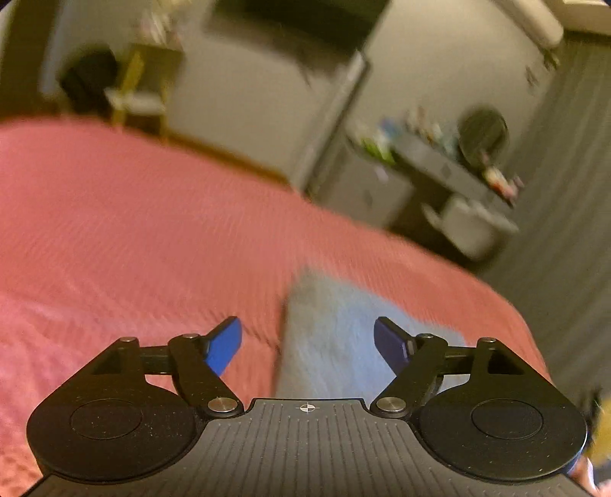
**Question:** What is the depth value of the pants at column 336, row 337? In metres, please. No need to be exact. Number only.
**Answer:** 0.30

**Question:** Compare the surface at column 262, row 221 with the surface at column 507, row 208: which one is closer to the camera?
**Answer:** surface at column 262, row 221

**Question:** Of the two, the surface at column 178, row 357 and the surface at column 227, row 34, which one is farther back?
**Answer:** surface at column 227, row 34

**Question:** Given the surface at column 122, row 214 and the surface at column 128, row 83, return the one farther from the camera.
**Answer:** surface at column 128, row 83

